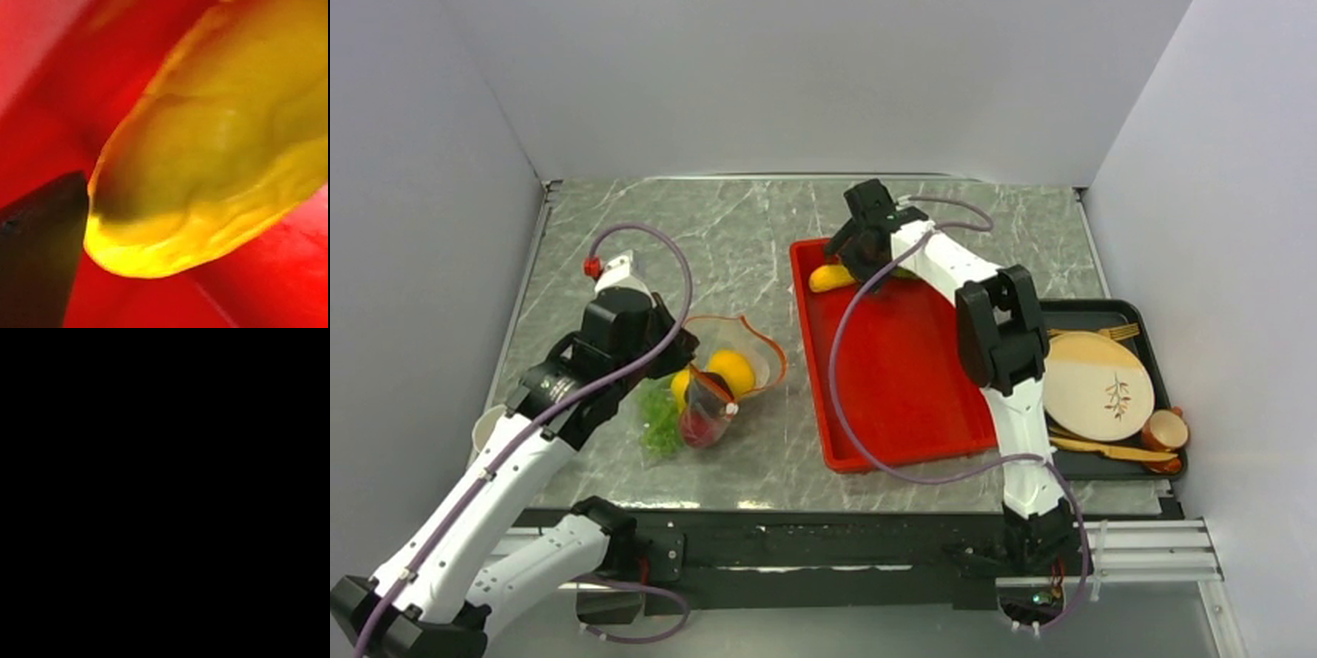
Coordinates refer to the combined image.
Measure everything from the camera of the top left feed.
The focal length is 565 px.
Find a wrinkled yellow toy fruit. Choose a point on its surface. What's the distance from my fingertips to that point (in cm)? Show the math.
Where the fingertips would meet: at (215, 188), depth ≈ 14.9 cm
Wrinkled yellow toy fruit: at (239, 123), depth ≈ 12.2 cm
Forward = object depth - fingertip depth = 12.2 - 14.9 = -2.7 cm
Right of the fingertips ≈ 0.6 cm
Down from the fingertips ≈ -1.7 cm
Straight-line distance = √(forward² + right² + down²) = √((-2.7)² + 0.6² + (-1.7)²) = 3.2 cm
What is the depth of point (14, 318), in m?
0.103
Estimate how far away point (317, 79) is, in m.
0.121
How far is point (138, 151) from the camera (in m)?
0.135
